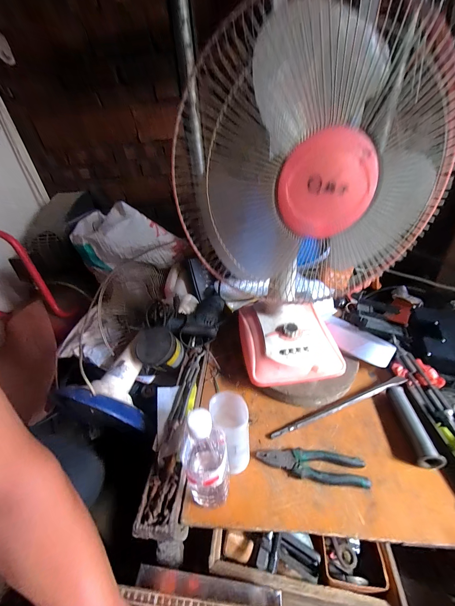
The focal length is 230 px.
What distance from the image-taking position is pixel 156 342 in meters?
0.55

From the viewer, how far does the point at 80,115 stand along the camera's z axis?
734 mm

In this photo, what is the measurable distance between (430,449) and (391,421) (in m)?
0.07

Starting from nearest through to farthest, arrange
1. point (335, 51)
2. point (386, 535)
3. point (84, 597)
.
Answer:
1. point (84, 597)
2. point (386, 535)
3. point (335, 51)

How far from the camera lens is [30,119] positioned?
728mm

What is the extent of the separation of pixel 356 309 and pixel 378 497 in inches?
18.94

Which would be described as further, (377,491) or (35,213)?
(35,213)

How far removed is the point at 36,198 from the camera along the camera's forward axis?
775 millimetres

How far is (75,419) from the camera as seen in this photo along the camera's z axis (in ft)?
2.02

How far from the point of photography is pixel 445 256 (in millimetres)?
744

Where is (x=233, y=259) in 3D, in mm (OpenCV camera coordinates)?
(8, -64, 338)

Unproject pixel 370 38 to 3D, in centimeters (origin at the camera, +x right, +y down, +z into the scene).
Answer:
(24.9, -45.9, 39.9)

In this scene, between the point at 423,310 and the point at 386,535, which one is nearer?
the point at 386,535

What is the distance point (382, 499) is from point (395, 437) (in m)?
0.11

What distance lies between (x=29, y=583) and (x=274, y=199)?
0.50 metres

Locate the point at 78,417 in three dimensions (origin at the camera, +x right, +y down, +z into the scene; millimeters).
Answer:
(-400, 309, 618)

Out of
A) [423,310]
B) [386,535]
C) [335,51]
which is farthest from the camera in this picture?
[423,310]

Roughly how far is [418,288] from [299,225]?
2.431ft

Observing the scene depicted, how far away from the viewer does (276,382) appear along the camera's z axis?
0.52 m

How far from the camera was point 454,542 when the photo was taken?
327 millimetres

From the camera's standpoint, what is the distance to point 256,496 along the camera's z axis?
39.4 centimetres

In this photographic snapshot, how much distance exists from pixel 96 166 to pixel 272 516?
1.19 m

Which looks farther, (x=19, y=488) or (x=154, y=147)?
(x=154, y=147)
